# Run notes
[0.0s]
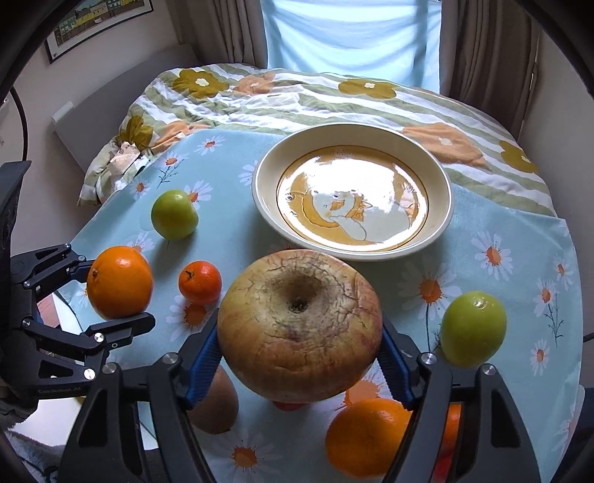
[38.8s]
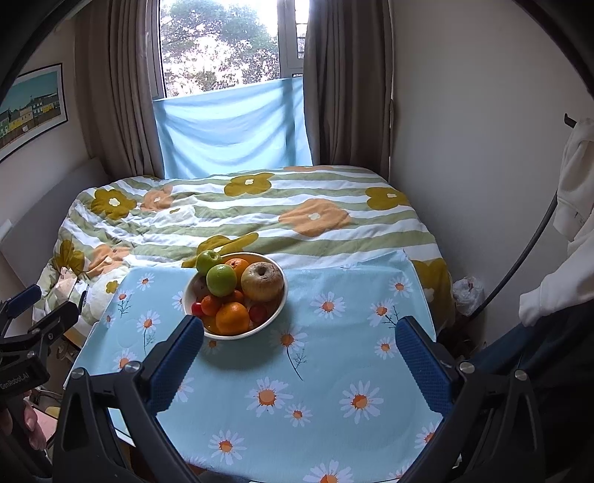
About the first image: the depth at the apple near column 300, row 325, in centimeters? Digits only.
7.5

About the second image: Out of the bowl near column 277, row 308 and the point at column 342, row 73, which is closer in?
bowl near column 277, row 308

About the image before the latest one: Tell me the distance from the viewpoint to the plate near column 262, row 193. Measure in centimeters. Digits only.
20.6

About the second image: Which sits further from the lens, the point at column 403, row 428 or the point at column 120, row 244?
point at column 120, row 244

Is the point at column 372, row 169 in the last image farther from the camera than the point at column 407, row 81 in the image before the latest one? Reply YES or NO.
YES

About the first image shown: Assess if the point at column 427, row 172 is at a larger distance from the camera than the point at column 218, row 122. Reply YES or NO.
NO

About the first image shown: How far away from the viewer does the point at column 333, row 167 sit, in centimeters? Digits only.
24.6

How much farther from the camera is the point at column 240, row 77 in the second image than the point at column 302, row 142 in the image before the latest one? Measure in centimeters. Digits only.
91.0

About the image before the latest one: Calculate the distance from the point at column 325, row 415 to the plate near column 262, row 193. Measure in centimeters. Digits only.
19.3

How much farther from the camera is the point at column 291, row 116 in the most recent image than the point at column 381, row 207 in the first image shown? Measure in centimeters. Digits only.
114.7

